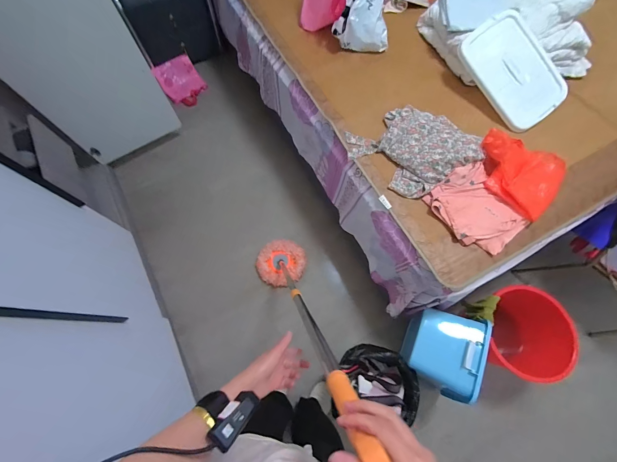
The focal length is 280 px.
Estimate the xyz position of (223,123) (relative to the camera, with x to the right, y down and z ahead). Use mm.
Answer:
(-534, -677, 1761)

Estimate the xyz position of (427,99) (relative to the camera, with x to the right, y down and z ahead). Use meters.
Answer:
(0.447, -0.493, 1.054)

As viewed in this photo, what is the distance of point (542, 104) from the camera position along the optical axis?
1.001 meters

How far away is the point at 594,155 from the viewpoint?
0.985 meters

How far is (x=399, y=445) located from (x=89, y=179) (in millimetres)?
1492

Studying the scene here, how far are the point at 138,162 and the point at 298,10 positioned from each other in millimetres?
1079

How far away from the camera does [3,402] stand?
583mm

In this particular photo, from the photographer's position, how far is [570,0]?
0.956 meters

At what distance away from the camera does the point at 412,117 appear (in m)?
0.951

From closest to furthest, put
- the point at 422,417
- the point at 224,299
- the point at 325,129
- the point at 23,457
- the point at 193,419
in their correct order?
the point at 193,419 → the point at 23,457 → the point at 325,129 → the point at 422,417 → the point at 224,299

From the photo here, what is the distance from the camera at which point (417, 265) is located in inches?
34.06

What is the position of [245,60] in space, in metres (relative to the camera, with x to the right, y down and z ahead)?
(-0.309, -0.840, 1.377)

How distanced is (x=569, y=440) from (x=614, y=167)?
1.067m

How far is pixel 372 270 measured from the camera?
113.2cm

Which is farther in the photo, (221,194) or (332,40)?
(221,194)

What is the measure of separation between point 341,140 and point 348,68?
1.185 ft

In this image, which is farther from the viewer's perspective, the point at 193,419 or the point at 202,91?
the point at 202,91

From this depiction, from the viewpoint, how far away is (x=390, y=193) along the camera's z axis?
0.913m

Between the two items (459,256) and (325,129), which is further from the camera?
(325,129)

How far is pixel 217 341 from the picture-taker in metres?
1.302

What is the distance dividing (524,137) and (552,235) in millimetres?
413

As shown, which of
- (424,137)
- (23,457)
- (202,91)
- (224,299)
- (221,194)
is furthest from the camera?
(221,194)

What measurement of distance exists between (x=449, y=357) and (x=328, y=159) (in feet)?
2.662
